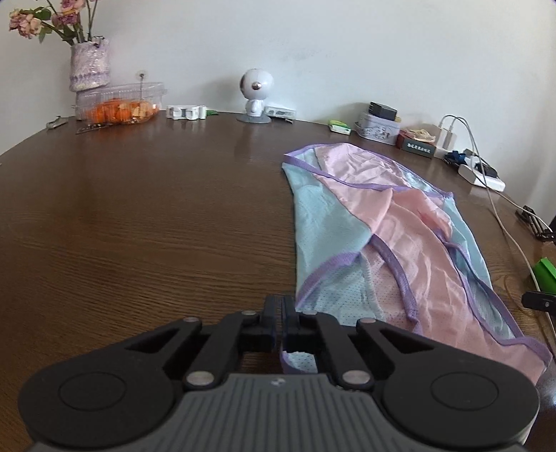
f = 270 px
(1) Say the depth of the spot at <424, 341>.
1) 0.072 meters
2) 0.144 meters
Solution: 1) 0.072 meters
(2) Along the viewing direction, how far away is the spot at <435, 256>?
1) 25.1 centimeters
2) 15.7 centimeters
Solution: 1) 25.1 centimeters
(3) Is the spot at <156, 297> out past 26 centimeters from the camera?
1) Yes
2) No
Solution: 2) No
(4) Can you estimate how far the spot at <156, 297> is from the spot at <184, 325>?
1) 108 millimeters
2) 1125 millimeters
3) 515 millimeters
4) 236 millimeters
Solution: 1) 108 millimeters
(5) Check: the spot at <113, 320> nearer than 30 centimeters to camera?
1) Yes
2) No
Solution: 1) Yes
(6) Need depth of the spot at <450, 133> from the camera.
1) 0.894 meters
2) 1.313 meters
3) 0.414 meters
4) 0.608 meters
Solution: 4) 0.608 meters
